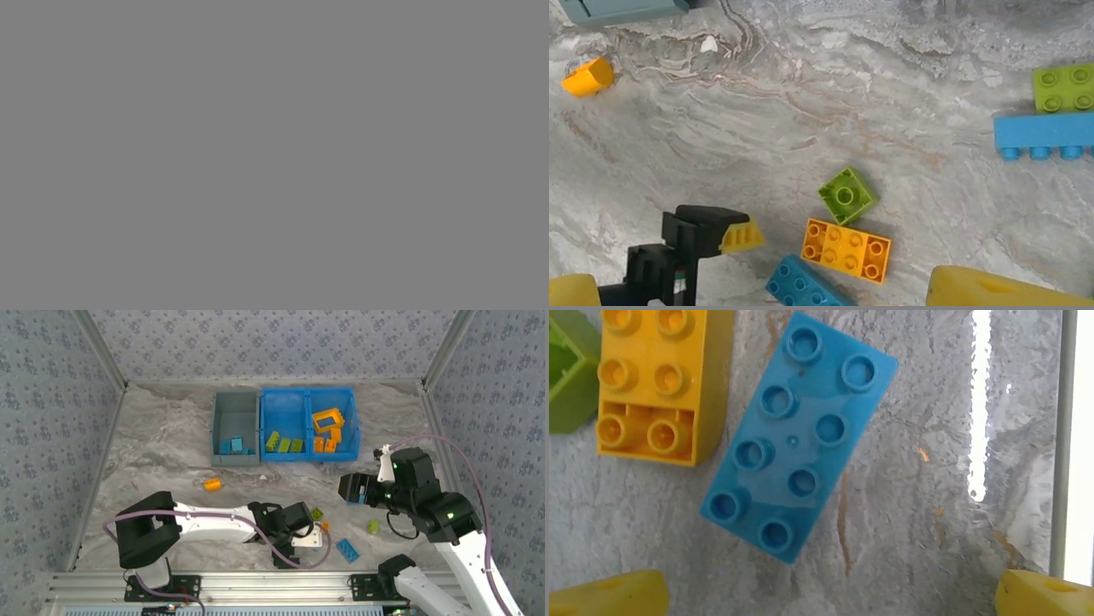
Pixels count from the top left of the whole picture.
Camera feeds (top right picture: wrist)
- Relative to my fingertips, how far to the side is the green brick at pixel (x=1072, y=86)?
A. left by 19.1 centimetres
B. right by 19.1 centimetres
- B
- Where is the long blue brick at pixel (x=1052, y=134) left-right relative to the gripper fingers, and how far?
A. left by 17.2 centimetres
B. right by 17.2 centimetres
- B
- if the hand moves 30 centimetres straight ahead, does it still fall short of the long blue brick at pixel (x=1052, y=134)
A. Yes
B. No
- B
- Tell me whether the jaws would still fall short of the green brick at pixel (x=1072, y=86) once pushed 8.3 centimetres along their axis.
A. Yes
B. No
- A
